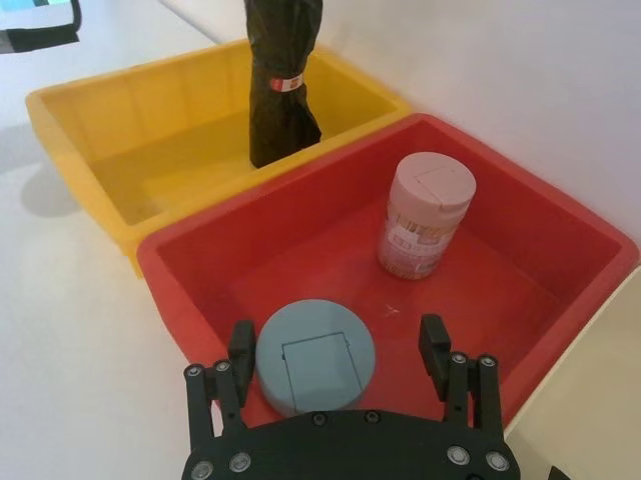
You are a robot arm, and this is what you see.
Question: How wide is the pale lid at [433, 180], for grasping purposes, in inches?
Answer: 1.8 inches.

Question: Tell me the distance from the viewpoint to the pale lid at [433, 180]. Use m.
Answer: 0.239 meters.

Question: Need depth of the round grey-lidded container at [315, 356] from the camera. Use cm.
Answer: 15.9 centimeters.

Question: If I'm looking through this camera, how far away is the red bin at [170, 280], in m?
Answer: 0.194 meters.

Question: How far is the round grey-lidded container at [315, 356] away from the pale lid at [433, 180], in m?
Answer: 0.135 meters.

